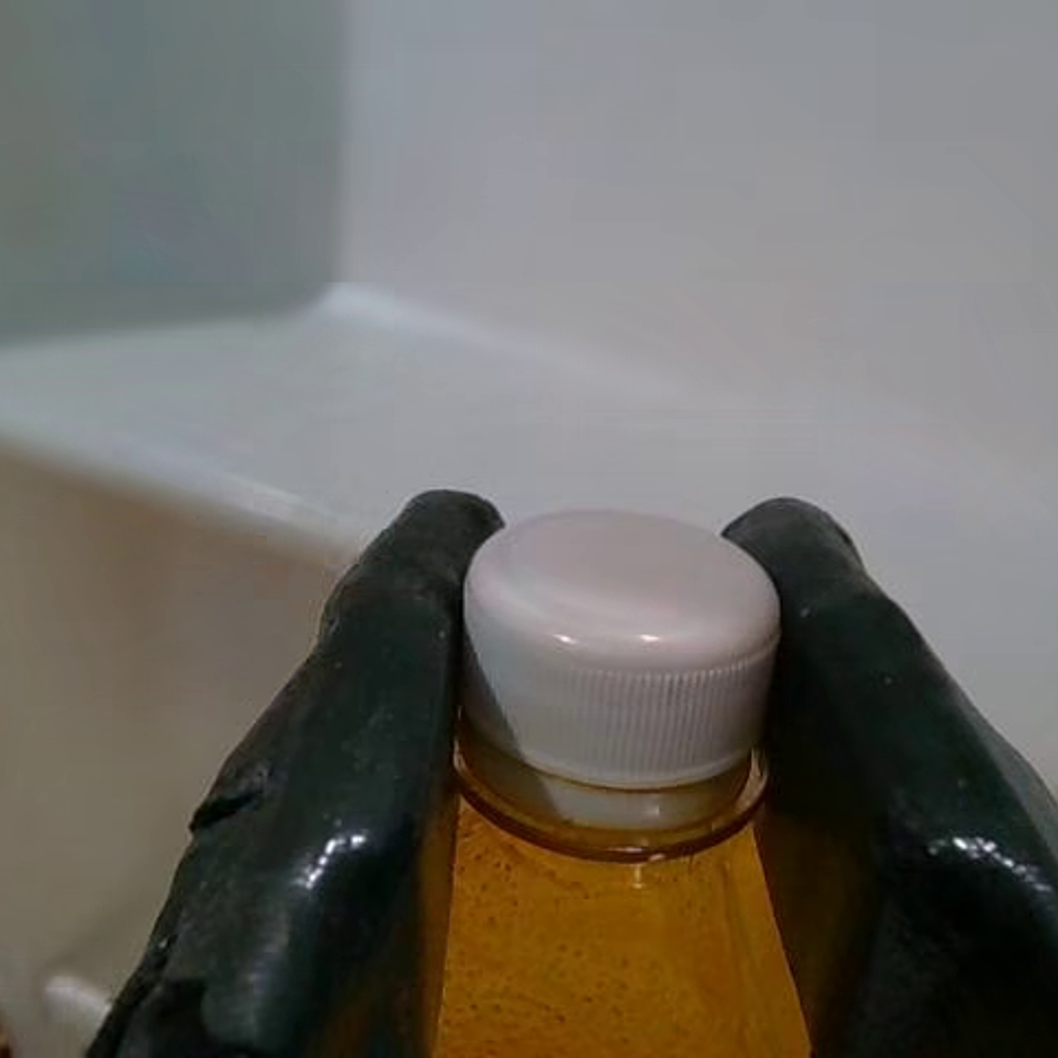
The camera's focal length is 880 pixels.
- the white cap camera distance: 71mm
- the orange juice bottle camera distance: 76mm
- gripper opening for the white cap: 25mm
